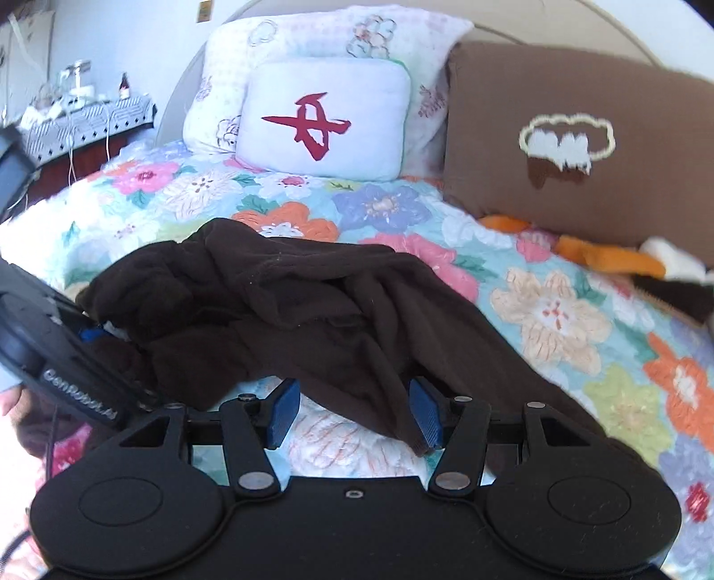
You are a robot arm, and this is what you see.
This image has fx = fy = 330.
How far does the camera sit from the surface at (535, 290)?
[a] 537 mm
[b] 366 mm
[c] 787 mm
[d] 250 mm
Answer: b
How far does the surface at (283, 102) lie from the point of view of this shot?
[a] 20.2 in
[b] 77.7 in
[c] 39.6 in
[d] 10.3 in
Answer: a
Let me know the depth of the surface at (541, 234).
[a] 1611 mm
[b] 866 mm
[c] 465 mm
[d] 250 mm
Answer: c
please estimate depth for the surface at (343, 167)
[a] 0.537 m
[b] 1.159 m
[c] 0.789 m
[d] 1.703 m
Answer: a
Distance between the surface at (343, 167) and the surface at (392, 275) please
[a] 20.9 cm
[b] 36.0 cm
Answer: b
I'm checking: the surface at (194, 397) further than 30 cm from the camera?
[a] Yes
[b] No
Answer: b
